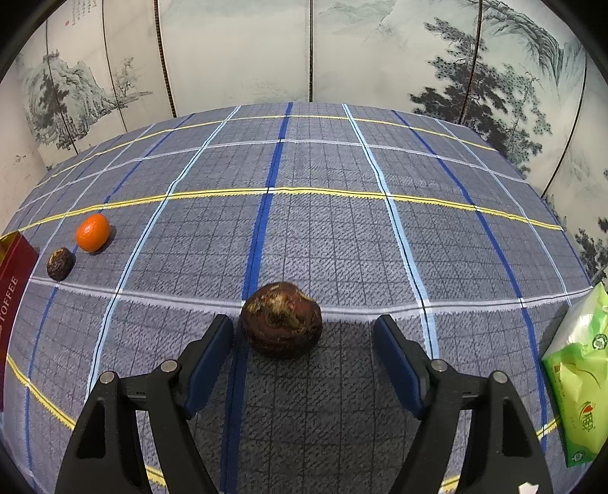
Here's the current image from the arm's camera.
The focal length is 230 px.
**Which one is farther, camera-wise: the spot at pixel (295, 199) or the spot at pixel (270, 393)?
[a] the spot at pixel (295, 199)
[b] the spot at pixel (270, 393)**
a

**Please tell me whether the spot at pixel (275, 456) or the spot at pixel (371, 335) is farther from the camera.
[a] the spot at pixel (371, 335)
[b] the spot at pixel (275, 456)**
a

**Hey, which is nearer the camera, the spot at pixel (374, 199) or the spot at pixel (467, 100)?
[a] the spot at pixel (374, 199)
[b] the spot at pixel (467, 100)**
a

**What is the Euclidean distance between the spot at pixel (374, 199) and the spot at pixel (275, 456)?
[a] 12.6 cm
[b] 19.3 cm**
b

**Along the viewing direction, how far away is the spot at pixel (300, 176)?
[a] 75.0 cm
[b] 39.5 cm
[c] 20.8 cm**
c

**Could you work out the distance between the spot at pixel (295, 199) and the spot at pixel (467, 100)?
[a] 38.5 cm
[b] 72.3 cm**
b

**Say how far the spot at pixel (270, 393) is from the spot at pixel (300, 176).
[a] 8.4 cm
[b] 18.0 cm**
b

